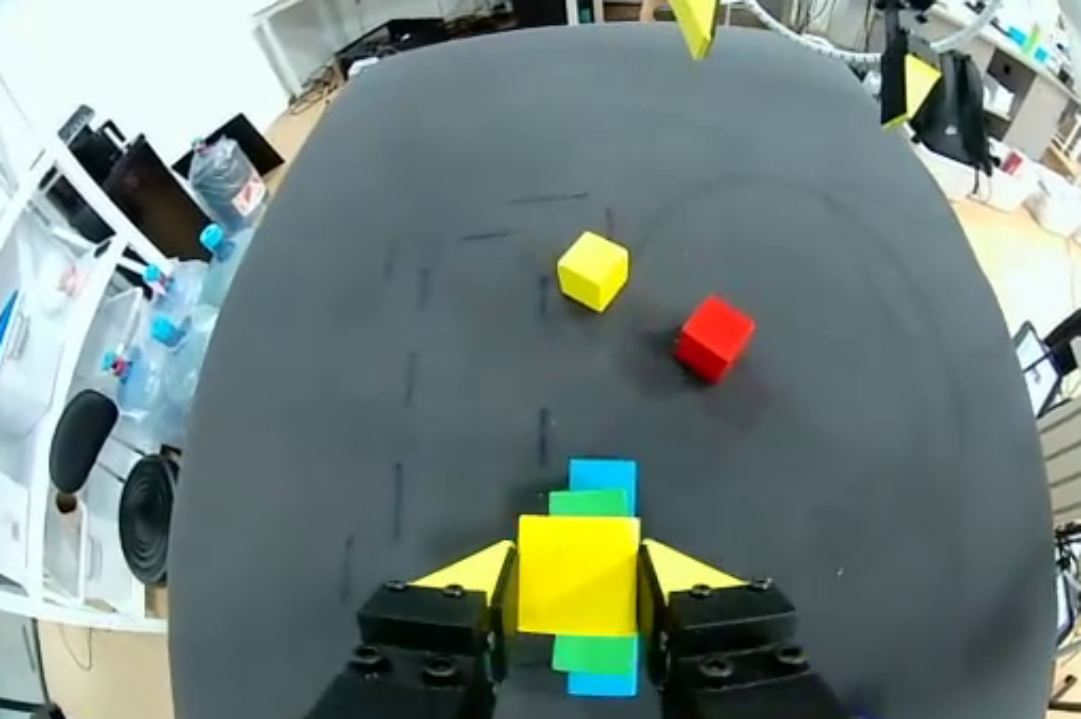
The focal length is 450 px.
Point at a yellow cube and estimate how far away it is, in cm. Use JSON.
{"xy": [594, 266], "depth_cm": 25.1}
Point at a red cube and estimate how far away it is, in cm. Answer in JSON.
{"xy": [718, 330], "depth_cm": 22.8}
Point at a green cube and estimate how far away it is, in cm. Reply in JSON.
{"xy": [594, 500], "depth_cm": 16.9}
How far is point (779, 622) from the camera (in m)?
0.063
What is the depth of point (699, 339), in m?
0.227
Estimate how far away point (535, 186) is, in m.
0.326
